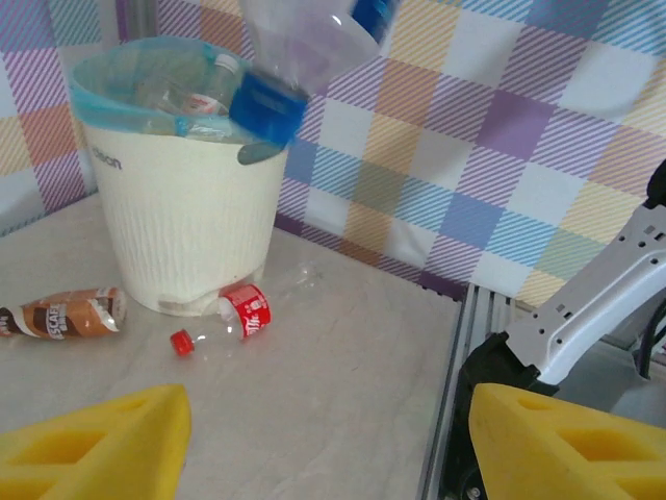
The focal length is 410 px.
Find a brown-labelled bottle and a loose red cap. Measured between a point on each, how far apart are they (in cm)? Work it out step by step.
Brown-labelled bottle: pixel (68, 314), depth ≈ 48.4 cm
Loose red cap: pixel (184, 342), depth ≈ 51.3 cm
Difference in the image plane ≈ 13.6 cm
Depth difference = 51.3 - 48.4 = 2.9 cm
Total distance = √(difference in the image plane² + depth difference²) = √(13.6² + 2.9²) = 13.9 cm
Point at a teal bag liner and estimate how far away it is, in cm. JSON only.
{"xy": [109, 103], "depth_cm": 39.1}
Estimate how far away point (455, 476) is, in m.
0.459
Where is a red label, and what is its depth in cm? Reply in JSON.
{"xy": [241, 310], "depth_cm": 54.2}
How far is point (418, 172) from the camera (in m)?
0.715
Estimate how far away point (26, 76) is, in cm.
61.5
